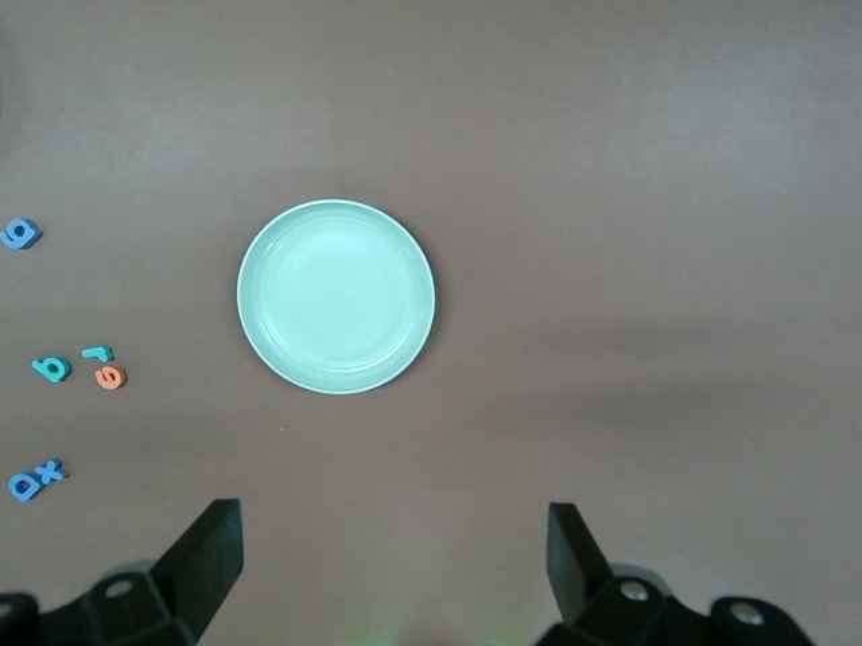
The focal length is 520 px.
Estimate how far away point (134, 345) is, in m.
0.559
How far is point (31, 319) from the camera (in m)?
0.551
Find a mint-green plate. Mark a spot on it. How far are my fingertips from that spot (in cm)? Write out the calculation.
Where the fingertips would meet: at (400, 514), depth ≈ 16.4 cm
Mint-green plate: at (337, 283), depth ≈ 54.1 cm
Ahead = object depth - fingertip depth = 54.1 - 16.4 = 37.7 cm
Right of the fingertips ≈ -9.0 cm
Down from the fingertips ≈ -10.3 cm
Distance = √(ahead² + right² + down²) = √(37.7² + (-9.0)² + (-10.3)²) = 40.1 cm
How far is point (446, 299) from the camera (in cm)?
55.2
